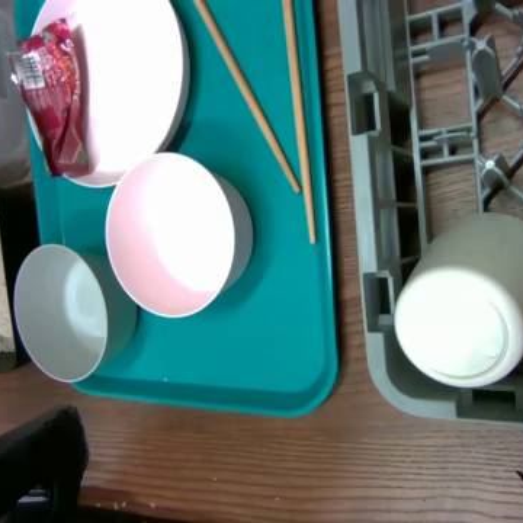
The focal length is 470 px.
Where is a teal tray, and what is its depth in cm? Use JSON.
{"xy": [243, 358], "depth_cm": 38.2}
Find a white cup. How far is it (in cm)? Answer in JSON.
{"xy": [481, 289], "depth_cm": 19.3}
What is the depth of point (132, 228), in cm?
37.7
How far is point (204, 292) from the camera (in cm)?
37.0
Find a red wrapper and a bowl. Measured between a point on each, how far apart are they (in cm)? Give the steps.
Red wrapper: pixel (45, 67), depth ≈ 41.1 cm
Bowl: pixel (179, 218), depth ≈ 38.4 cm
Difference in the image plane ≈ 18.5 cm
Depth difference = 41.1 - 38.4 = 2.7 cm
Total distance = √(difference in the image plane² + depth difference²) = √(18.5² + 2.7²) = 18.7 cm
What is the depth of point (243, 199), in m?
0.360
